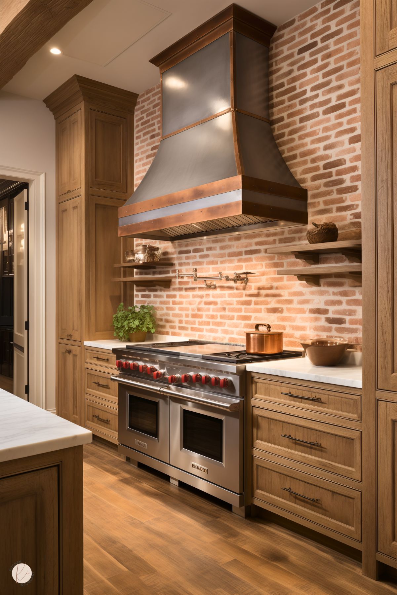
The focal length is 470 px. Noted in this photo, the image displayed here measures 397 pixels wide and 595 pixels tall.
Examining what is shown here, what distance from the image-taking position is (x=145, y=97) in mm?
4609

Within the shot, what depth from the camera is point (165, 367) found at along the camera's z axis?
10.6 feet

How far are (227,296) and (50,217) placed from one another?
2.29 meters

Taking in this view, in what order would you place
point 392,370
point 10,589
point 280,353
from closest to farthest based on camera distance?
point 10,589
point 392,370
point 280,353

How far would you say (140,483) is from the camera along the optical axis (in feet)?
10.7

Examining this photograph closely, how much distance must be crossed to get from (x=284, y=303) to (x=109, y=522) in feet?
5.81

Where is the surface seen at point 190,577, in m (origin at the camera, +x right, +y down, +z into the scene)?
(-0.03, 1.27, 2.12)

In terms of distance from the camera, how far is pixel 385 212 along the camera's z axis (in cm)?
208

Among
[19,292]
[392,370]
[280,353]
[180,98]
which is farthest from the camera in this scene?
[19,292]

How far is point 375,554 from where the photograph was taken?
2.07 m

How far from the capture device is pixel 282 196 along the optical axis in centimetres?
299

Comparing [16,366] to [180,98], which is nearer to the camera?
[180,98]

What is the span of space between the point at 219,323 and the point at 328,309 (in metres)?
1.06

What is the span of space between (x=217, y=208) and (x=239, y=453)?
1496mm

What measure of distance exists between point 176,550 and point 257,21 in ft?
11.0

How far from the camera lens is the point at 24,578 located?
120 centimetres

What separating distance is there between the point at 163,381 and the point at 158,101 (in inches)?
107

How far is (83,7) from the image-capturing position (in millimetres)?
2842

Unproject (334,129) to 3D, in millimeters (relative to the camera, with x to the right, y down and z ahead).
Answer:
(870, -1075, 2984)

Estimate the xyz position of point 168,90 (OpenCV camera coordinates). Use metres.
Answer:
(-0.25, -1.70, 3.82)

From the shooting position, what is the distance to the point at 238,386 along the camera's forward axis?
269cm

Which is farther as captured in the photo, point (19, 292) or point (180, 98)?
point (19, 292)

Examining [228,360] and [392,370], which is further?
[228,360]
